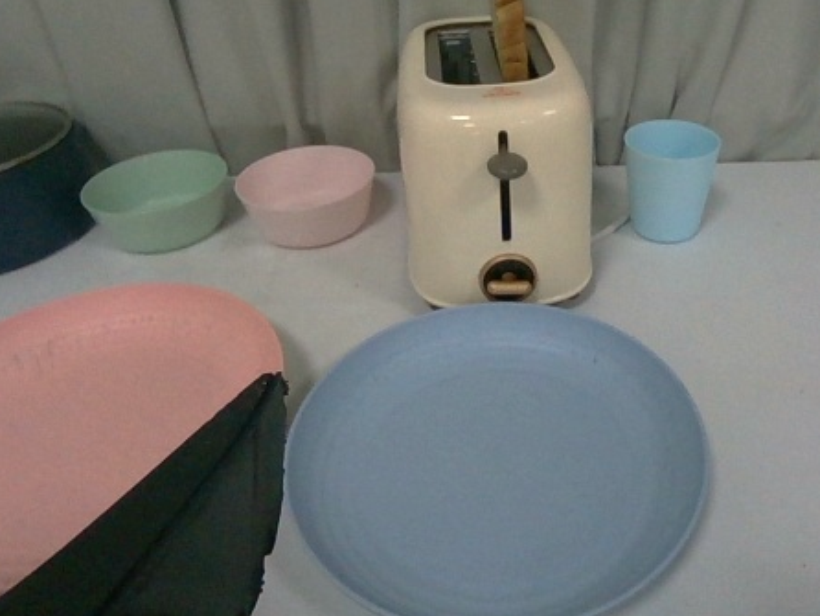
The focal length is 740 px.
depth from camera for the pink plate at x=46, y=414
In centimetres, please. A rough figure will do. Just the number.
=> 45
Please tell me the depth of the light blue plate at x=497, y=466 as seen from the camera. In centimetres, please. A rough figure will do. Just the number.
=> 41
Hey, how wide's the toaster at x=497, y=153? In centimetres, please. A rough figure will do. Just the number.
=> 13
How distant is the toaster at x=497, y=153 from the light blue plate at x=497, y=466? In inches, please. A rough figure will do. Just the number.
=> 7
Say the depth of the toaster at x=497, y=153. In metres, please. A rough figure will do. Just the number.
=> 0.45
